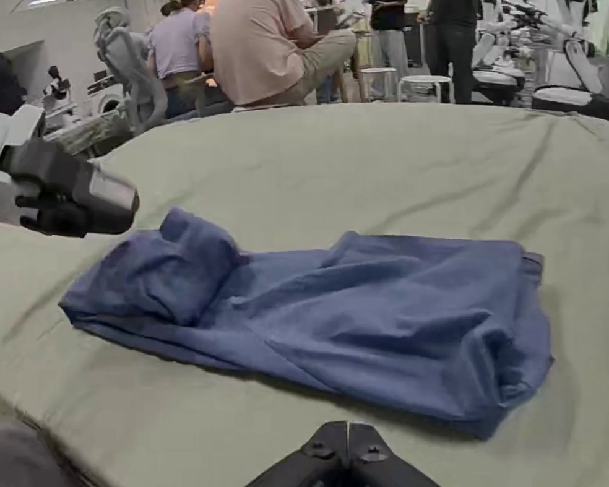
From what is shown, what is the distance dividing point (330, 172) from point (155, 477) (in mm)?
466

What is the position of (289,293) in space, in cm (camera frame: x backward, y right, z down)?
(-26.5, -1.1, 3.7)

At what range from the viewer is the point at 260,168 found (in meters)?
0.62

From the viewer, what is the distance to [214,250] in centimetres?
29.1

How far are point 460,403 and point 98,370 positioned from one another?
0.28 metres

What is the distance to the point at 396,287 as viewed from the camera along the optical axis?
0.24 metres

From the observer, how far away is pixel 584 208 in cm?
35.5

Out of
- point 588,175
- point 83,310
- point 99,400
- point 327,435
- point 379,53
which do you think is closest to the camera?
point 327,435

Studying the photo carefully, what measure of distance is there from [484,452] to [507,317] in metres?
0.08

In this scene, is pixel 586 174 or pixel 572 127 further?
pixel 572 127

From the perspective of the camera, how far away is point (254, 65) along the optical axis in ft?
4.67

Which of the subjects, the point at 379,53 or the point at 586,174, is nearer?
the point at 586,174

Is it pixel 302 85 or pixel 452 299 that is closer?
pixel 452 299

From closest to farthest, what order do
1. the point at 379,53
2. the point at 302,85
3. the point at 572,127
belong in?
the point at 572,127 < the point at 302,85 < the point at 379,53

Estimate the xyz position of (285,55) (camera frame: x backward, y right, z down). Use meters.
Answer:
(-1.429, -0.103, -0.829)

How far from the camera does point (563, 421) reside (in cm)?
15.3

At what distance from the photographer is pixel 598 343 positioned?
0.19 m

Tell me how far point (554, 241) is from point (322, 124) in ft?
2.22

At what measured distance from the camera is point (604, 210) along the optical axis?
345mm

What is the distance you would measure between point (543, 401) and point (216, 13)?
1817 mm

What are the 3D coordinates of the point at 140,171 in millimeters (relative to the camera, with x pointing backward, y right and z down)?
(-787, -396, -176)

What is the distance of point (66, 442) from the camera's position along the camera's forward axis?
201mm

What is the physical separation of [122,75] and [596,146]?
209.4cm
